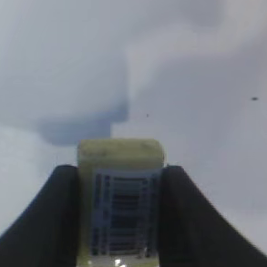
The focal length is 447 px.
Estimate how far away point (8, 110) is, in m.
0.15
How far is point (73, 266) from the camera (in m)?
0.11
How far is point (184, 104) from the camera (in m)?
0.16
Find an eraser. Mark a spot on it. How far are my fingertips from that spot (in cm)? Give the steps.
Where the fingertips would meet: at (118, 199), depth ≈ 12.0 cm
Eraser: at (119, 203), depth ≈ 10.8 cm
Ahead = object depth − fingertip depth = 10.8 − 12.0 = -1.2 cm
Right of the fingertips ≈ 0.0 cm
Down from the fingertips ≈ -0.2 cm
Distance = √(ahead² + right² + down²) = √((-1.2)² + 0.0² + (-0.2)²) = 1.2 cm
